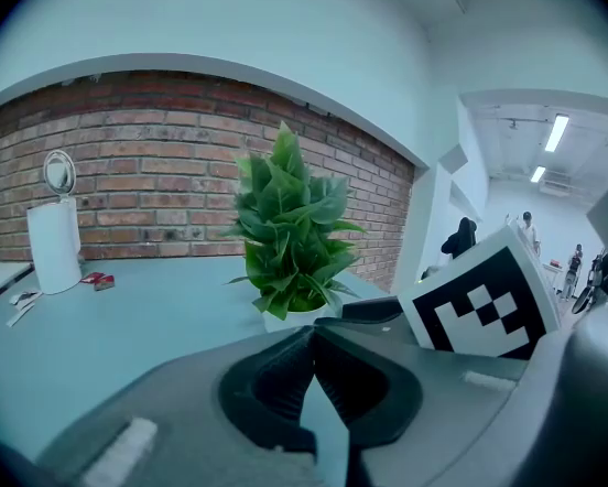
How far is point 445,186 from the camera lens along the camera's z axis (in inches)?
42.93

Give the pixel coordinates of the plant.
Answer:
(285, 233)

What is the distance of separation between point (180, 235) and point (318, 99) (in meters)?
0.725

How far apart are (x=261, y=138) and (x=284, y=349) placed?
689 mm

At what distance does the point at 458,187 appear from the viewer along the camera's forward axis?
4.628ft

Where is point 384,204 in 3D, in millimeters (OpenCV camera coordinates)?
(535, -263, 1022)

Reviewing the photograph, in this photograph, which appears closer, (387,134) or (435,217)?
(387,134)

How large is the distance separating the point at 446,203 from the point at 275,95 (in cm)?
150.1

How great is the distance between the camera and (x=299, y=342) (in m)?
0.085

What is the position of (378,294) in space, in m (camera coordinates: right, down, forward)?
(0.213, 0.147, 0.439)

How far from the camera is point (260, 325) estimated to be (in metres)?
0.282

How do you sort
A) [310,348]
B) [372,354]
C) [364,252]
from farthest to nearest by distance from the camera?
[364,252]
[310,348]
[372,354]

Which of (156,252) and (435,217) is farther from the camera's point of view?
(435,217)

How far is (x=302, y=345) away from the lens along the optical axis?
0.288ft

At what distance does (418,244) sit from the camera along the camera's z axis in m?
1.144

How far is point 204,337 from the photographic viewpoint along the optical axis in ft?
0.747

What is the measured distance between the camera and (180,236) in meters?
0.513

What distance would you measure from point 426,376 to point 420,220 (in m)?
1.392
